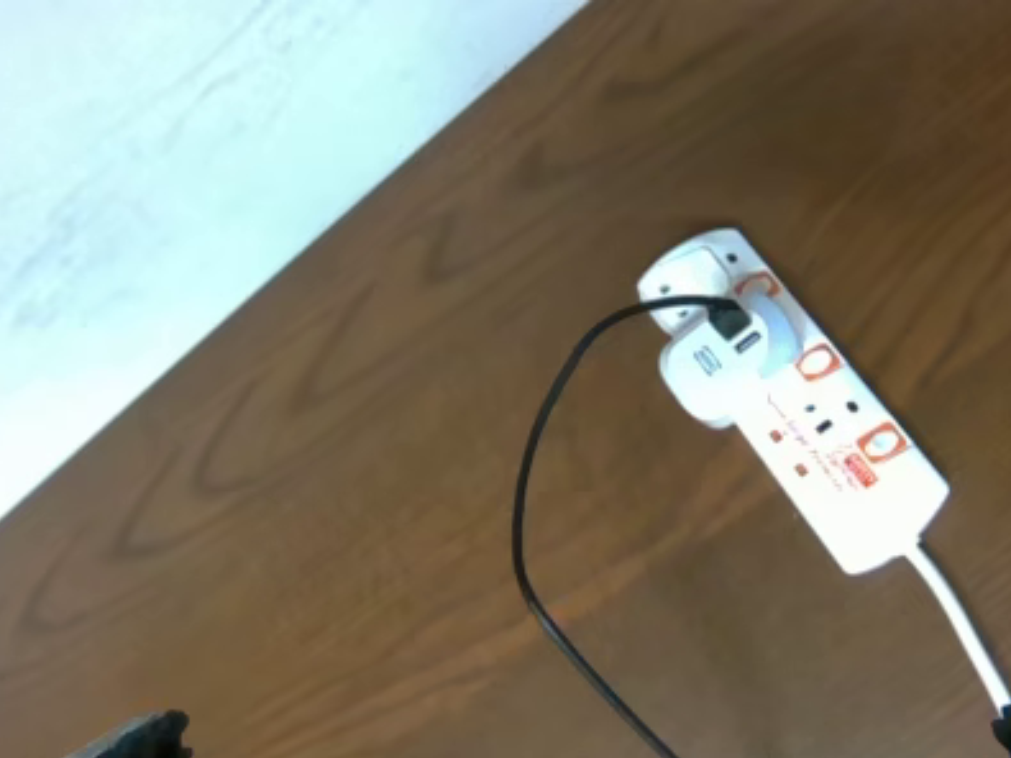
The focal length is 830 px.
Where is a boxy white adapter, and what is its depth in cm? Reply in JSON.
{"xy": [758, 372], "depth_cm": 41.2}
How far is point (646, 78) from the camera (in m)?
0.534
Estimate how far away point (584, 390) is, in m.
0.509
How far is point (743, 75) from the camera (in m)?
0.507
